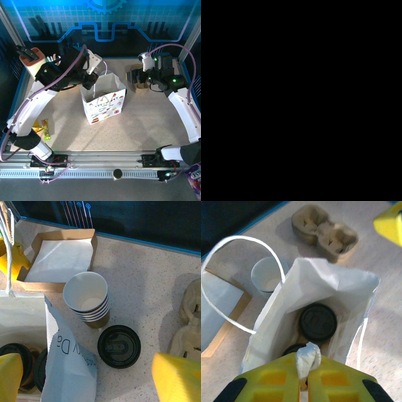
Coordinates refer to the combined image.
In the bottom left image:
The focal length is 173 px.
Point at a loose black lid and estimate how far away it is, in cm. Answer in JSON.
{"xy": [119, 346], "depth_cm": 37.5}
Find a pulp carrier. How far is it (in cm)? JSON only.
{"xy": [200, 323], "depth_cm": 31.2}
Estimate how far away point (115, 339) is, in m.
0.383
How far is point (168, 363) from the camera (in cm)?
7.6
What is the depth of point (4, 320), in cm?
31.3
